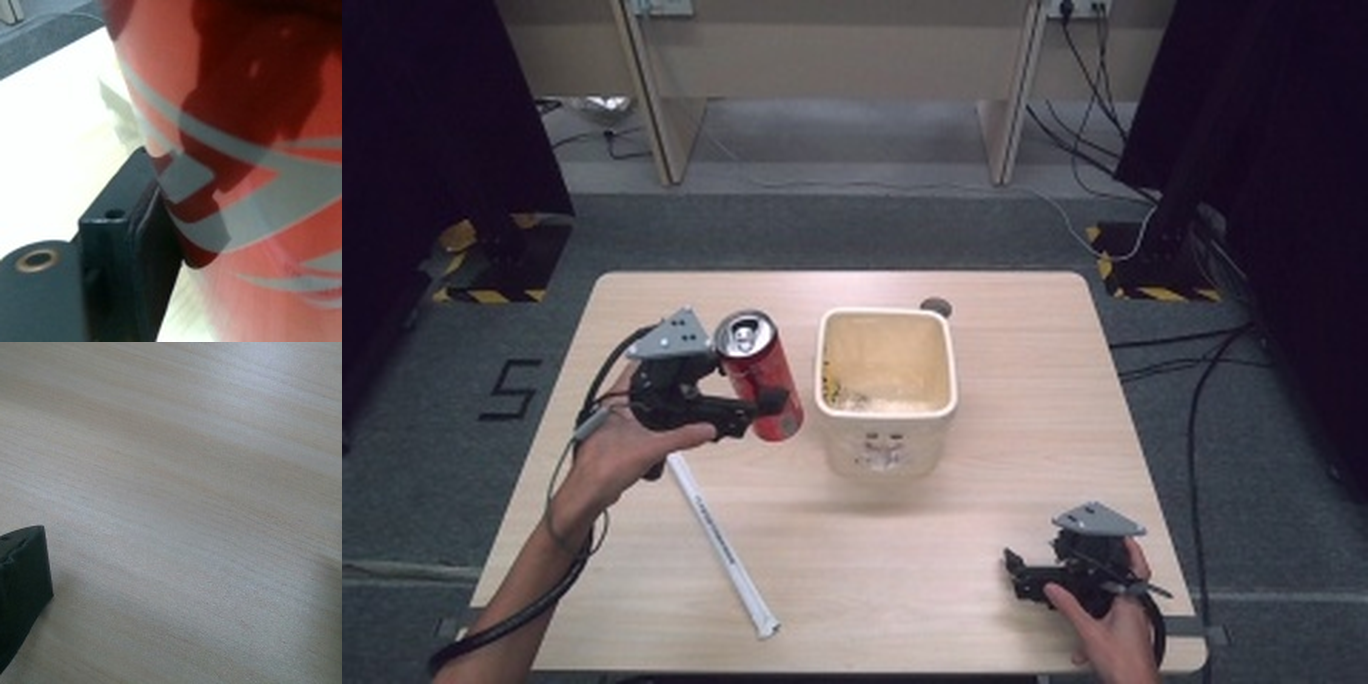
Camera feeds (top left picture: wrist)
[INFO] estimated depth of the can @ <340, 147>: 4.4 cm.
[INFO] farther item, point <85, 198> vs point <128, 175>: Point <85, 198>.
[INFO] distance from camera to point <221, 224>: 6.3 cm.
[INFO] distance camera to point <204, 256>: 7.5 cm.
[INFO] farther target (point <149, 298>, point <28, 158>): Point <28, 158>.
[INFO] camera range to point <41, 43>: 170.1 cm.
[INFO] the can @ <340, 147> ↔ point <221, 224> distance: 2.3 cm.
